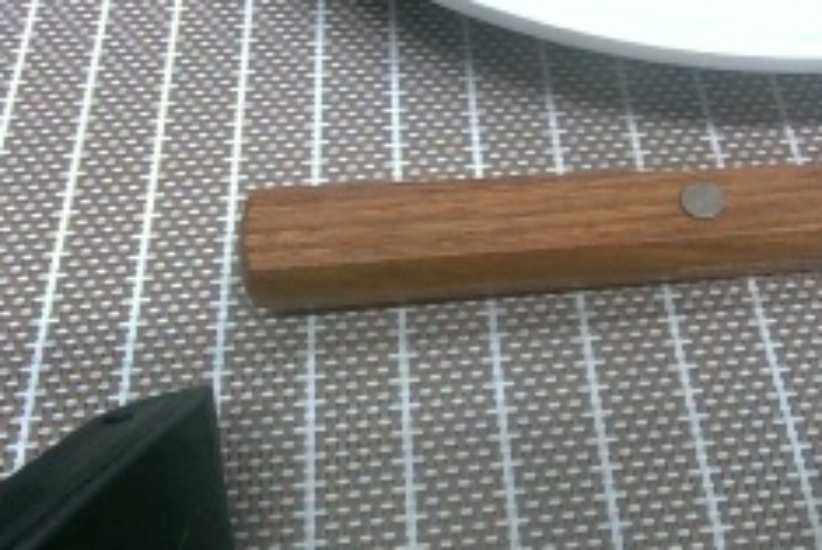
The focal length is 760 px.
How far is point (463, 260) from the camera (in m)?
0.100
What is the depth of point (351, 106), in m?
0.124
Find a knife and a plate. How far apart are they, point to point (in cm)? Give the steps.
Knife: pixel (592, 232), depth ≈ 10.1 cm
Plate: pixel (785, 12), depth ≈ 12.5 cm
Offset in the image plane ≈ 5.4 cm
Depth offset = 12.5 − 10.1 = 2.4 cm
Straight-line distance = √(offset in the image plane² + depth offset²) = √(5.4² + 2.4²) = 5.9 cm
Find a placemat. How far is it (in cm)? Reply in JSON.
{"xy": [522, 499], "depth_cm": 9.6}
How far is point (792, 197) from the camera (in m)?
0.104
